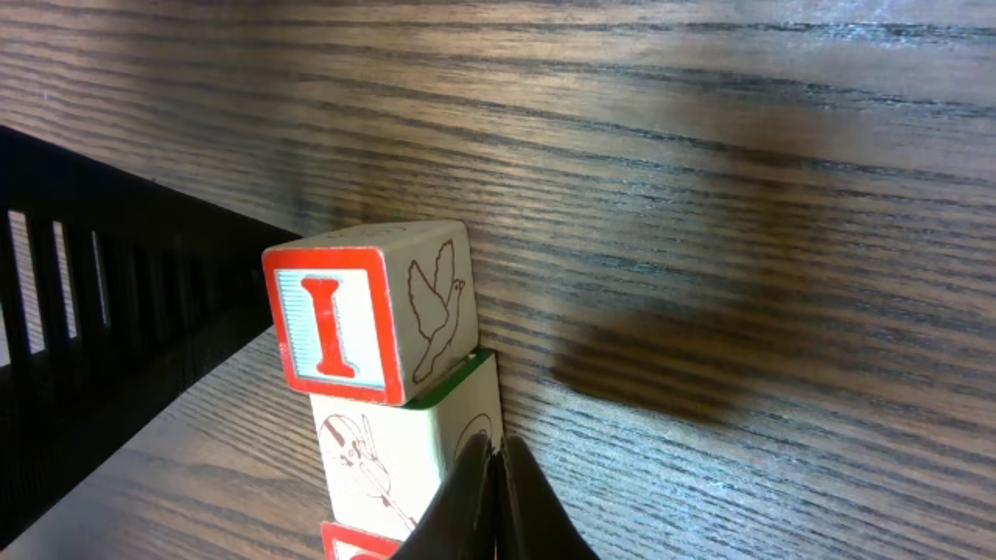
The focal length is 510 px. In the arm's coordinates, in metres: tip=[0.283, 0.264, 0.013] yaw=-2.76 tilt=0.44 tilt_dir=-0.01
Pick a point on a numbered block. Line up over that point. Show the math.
Numbered block: pixel (392, 445)
Where the gripper would land: (533, 406)
Offset right in the picture ≈ -0.017 m
Offset up in the picture ≈ 0.003 m
Picture right, in the arm's axes = (cos(yaw), sin(yaw)) = (cos(-2.76), sin(-2.76)) = (-0.928, -0.372)
Picture up, in the arm's axes = (-sin(yaw), cos(yaw)) = (0.372, -0.928)
Move = offset right * picture right + offset up * picture up = -0.017 * (-0.928, -0.372) + 0.003 * (0.372, -0.928) = (0.017, 0.004) m
Goal = tip + move = (0.283, 0.264) + (0.017, 0.004) = (0.300, 0.268) m
Length of the move = sqrt(0.017^2 + 0.004^2) = 0.017 m
Lined up to begin with (within 0.02 m)? 0.017 < 0.02, so yes
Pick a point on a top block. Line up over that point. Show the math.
Top block: pixel (368, 282)
Where the gripper would land: (533, 406)
Offset right in the picture ≈ -0.021 m
Offset up in the picture ≈ 0.034 m
Picture right, in the arm's axes = (cos(yaw), sin(yaw)) = (cos(-2.76), sin(-2.76)) = (-0.928, -0.372)
Picture up, in the arm's axes = (-sin(yaw), cos(yaw)) = (0.372, -0.928)
Move = offset right * picture right + offset up * picture up = -0.021 * (-0.928, -0.372) + 0.034 * (0.372, -0.928) = (0.032, -0.024) m
Goal = tip + move = (0.283, 0.264) + (0.032, -0.024) = (0.315, 0.240) m
Length of the move = sqrt(0.032^2 + (-0.024)^2) = 0.040 m
Lined up to begin with (within 0.02 m)? 0.040 >= 0.02, so no
